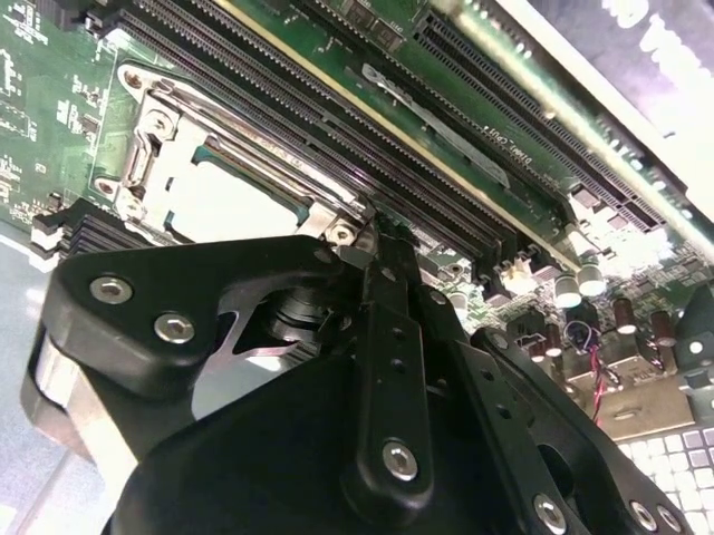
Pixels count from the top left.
> I want to know how far pixel (427, 154) is from the camera.
3.8 inches.
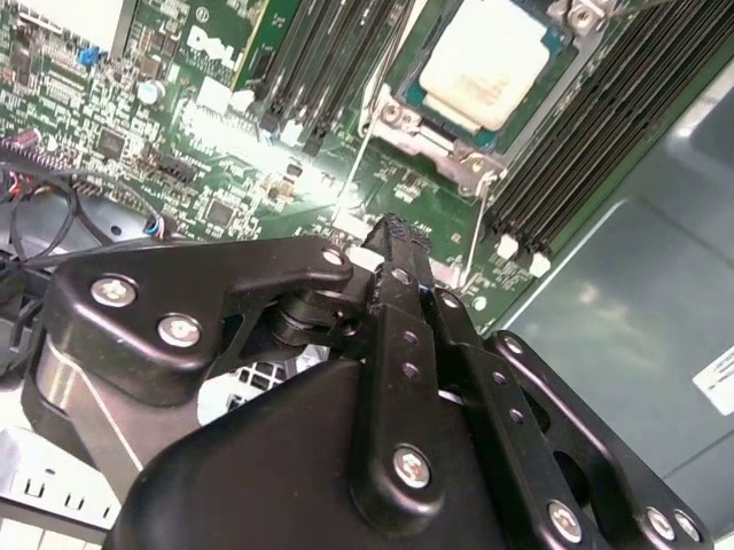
> I want to know how far pixel (520, 34) is from the camera.
7.1 inches.
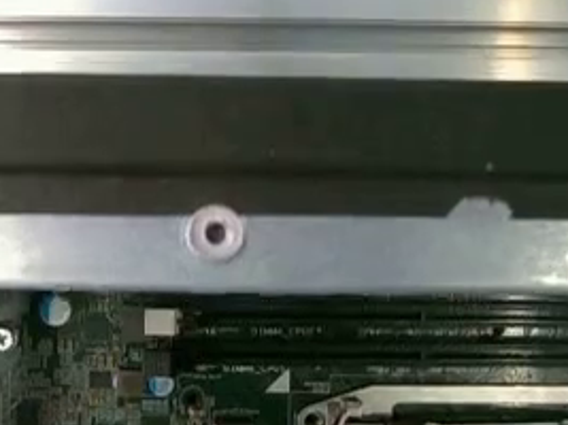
> I want to know how far pixel (41, 351) is from the camera.
8.5 inches.
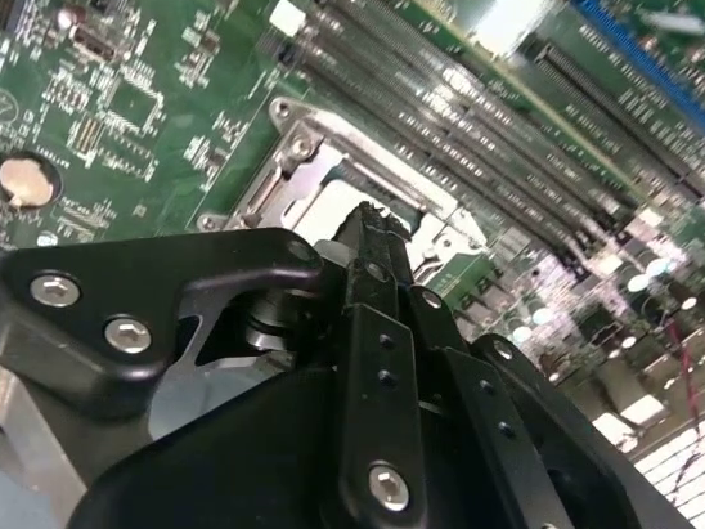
> I want to know how far pixel (98, 196) is from the camera.
7.8 inches.
